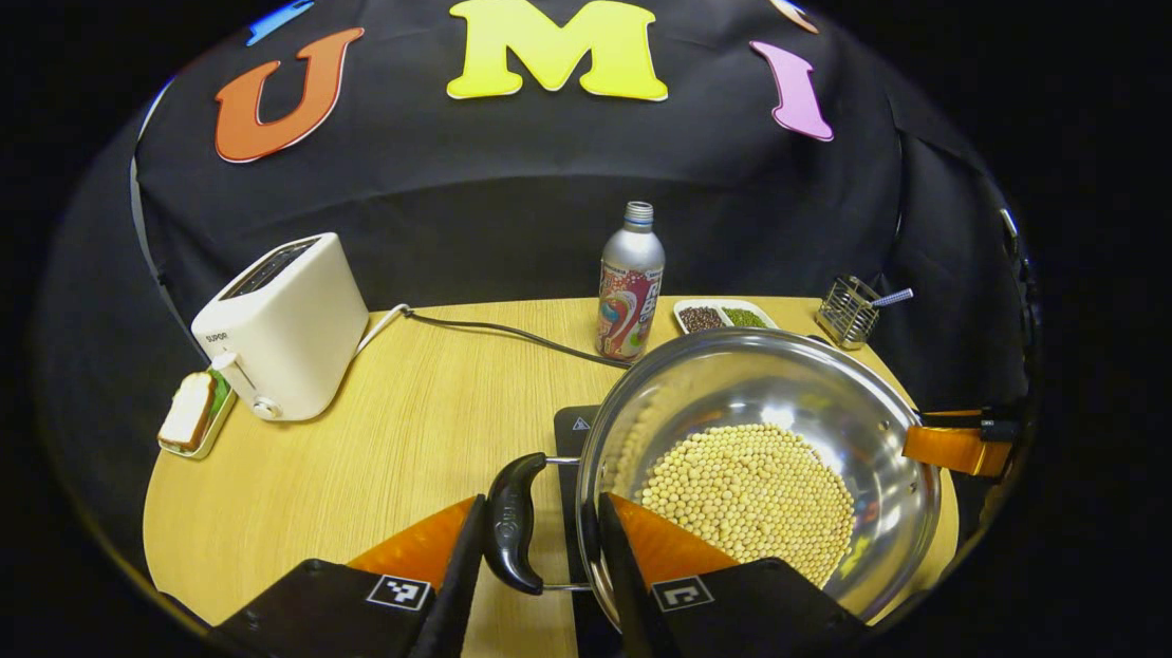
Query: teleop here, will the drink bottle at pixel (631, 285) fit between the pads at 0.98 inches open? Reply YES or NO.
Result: NO
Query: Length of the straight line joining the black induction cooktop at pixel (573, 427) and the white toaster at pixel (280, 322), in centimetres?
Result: 28.5 centimetres
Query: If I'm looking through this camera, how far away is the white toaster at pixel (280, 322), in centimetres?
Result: 22.8 centimetres
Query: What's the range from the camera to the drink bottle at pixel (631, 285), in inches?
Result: 11.6 inches
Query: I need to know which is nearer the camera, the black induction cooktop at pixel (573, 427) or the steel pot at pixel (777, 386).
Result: The steel pot
